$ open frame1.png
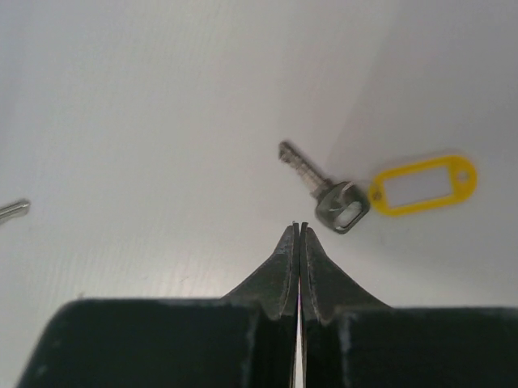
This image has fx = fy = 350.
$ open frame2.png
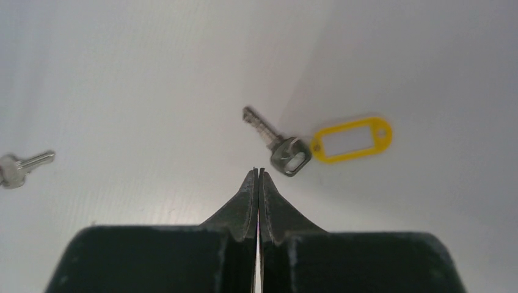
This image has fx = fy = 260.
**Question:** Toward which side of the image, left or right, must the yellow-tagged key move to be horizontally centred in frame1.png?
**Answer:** left

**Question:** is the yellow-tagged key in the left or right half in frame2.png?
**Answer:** right

